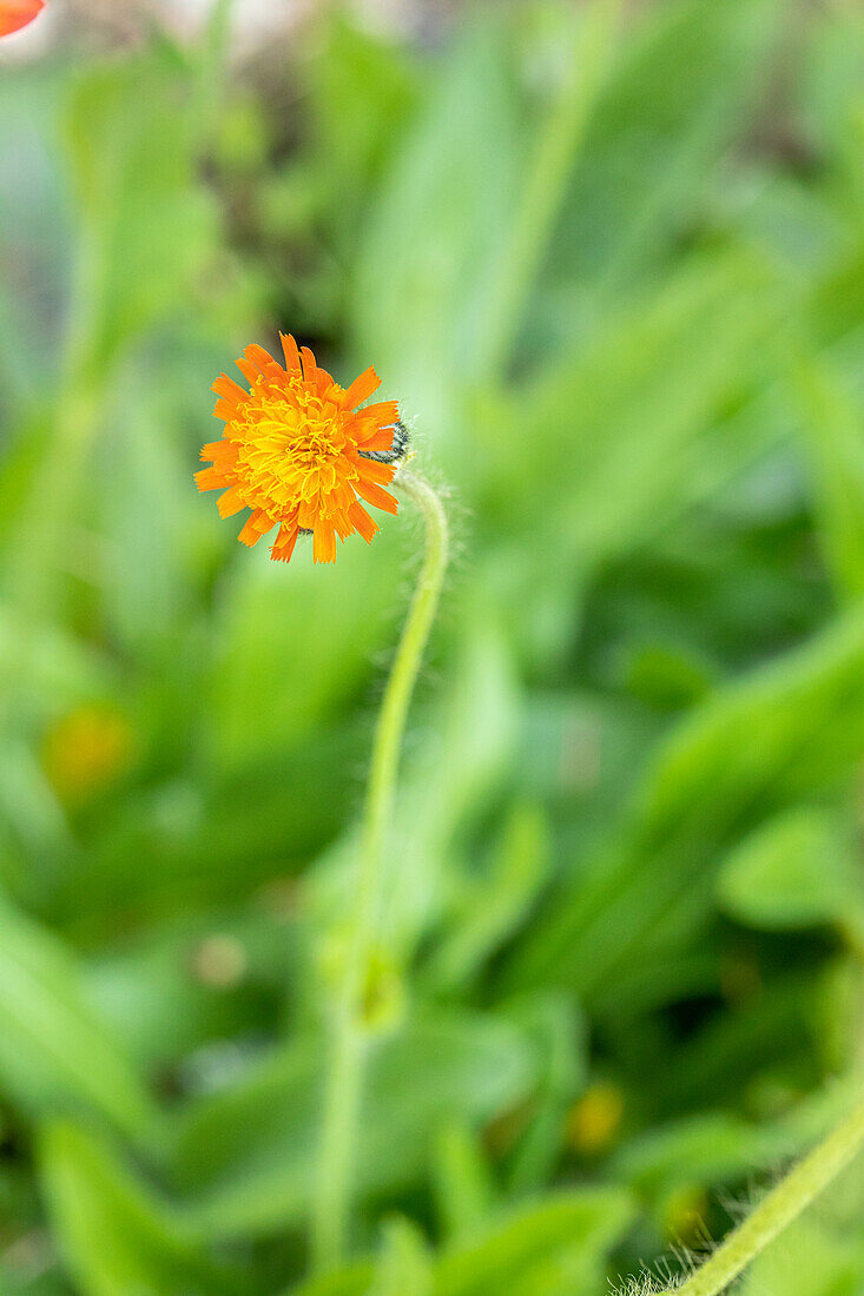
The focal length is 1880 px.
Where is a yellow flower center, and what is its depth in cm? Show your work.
Location: (288, 445)
Edges: (278, 517), (296, 378)
Size in the image = √((296 − 278)² + (517 − 378)²) = 140 px
Actual size ≈ 1.1 cm
Depth = focal length × actual size / size in the image = 1880 × 1.1 / 140 = 14.8 cm
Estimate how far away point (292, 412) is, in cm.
15.1
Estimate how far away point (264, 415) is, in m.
0.153
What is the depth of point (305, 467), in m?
0.152
